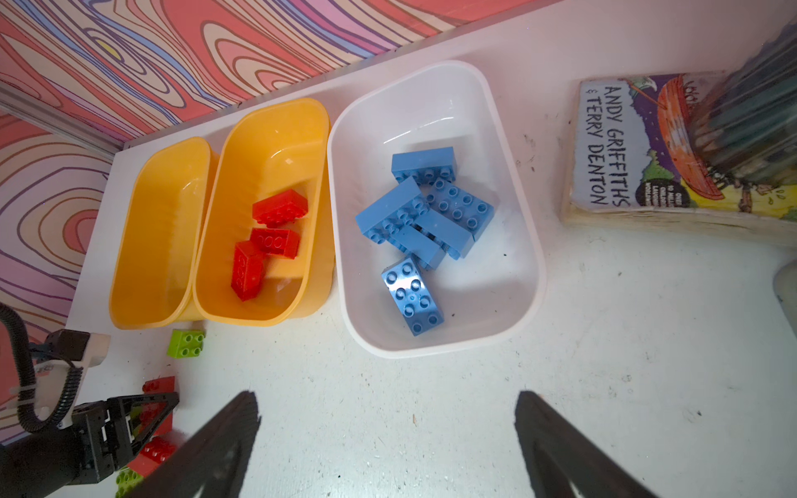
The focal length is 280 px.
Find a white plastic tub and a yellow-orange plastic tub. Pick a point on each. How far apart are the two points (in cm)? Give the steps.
White plastic tub: pixel (433, 109), depth ≈ 30.9 cm
Yellow-orange plastic tub: pixel (153, 275), depth ≈ 42.8 cm
Offset in the image plane ≈ 44.5 cm
Depth offset = 42.8 - 30.9 = 11.9 cm
Total distance = √(offset in the image plane² + depth offset²) = √(44.5² + 11.9²) = 46.1 cm
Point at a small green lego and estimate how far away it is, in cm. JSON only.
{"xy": [187, 343], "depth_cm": 36.6}
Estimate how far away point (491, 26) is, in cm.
33.4
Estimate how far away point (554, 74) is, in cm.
29.0
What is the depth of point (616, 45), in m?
0.274
